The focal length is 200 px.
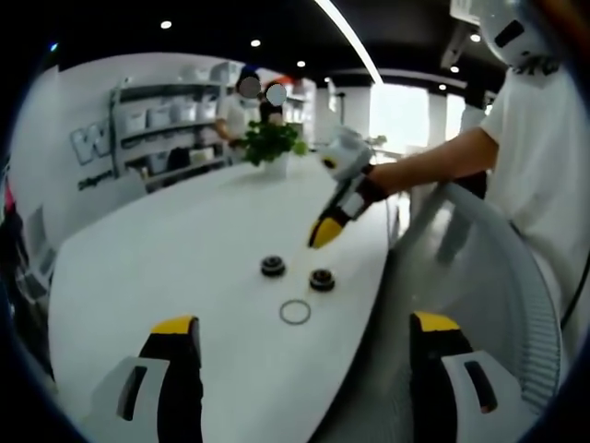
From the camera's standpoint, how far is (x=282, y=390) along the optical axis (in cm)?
15.7

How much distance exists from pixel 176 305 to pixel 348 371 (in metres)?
0.272

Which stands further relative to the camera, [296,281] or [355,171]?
[296,281]

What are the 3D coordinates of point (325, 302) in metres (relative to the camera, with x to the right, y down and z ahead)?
(0.037, 0.113, 0.278)

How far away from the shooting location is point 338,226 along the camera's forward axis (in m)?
0.279

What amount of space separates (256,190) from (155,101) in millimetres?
2433

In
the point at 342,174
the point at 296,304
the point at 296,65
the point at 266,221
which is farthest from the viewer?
the point at 296,65

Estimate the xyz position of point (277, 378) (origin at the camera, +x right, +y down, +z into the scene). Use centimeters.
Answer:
(-2.7, 17.0, 17.1)

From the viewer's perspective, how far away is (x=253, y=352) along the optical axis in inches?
7.94

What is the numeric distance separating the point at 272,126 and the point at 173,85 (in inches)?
71.82

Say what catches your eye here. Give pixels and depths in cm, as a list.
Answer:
- wheels [272,266]: 32.7 cm

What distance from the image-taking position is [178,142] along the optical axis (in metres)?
2.222

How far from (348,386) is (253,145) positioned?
3.137ft

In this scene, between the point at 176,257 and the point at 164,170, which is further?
the point at 164,170

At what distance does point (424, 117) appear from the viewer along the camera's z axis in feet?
12.103

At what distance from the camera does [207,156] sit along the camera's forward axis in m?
2.401

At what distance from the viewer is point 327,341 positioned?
0.217m

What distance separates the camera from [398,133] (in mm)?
4189
